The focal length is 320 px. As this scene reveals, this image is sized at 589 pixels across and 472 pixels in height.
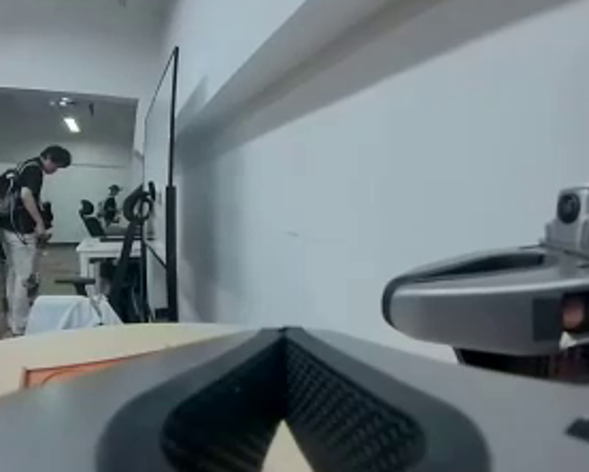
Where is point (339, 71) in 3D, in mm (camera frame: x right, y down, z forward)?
(117, -411, 734)

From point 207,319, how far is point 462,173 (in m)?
1.71

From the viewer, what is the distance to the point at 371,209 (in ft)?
2.28

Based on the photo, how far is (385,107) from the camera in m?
0.62

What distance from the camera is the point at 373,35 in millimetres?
617

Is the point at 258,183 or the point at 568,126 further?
the point at 258,183

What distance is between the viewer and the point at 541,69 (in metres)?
0.36

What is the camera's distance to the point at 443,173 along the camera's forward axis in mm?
533

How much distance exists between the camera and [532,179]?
404mm

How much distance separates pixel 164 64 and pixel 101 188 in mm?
3006

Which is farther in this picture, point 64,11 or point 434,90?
point 64,11

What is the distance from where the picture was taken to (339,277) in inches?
31.84

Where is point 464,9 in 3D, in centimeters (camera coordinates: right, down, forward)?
(30.3, -37.6, 43.3)

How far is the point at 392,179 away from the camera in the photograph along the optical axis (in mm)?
636

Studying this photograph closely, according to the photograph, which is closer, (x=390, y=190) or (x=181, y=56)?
(x=390, y=190)

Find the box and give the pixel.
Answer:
(47, 375)

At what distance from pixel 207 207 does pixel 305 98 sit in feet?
3.55

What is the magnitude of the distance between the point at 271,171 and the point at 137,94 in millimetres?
2557
